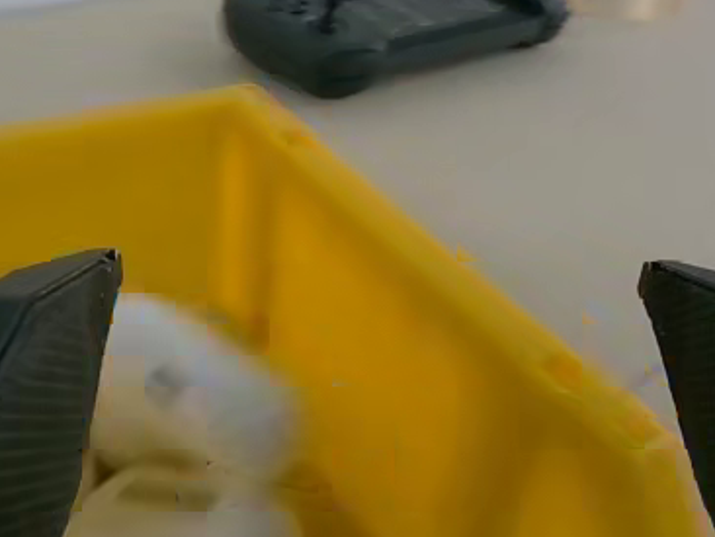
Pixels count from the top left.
> How far away from the viewer does the spot at pixel (x=221, y=75) sit (cm)? Number only.
42.0
> How far away from the viewer does the spot at pixel (x=663, y=299) sit (cm)? Number only.
9.8
> How far away from the viewer does the spot at pixel (x=454, y=295) sit (cm)? Number only.
15.9
> How far away from the viewer does the spot at pixel (x=555, y=405) sit (cm)? Number only.
14.2
> How far away from the viewer does the spot at pixel (x=288, y=514) sit (cm)? Number only.
17.9
> How far away from the viewer does the spot at pixel (x=36, y=344) sit (cm)? Number only.
7.1
> Find the distance between the spot at pixel (x=348, y=270) and the spot at pixel (x=663, y=299). Report lengths in cm. Number only.
10.1
> What is the depth value of the spot at pixel (x=348, y=270) (cm)? Number only.
19.0
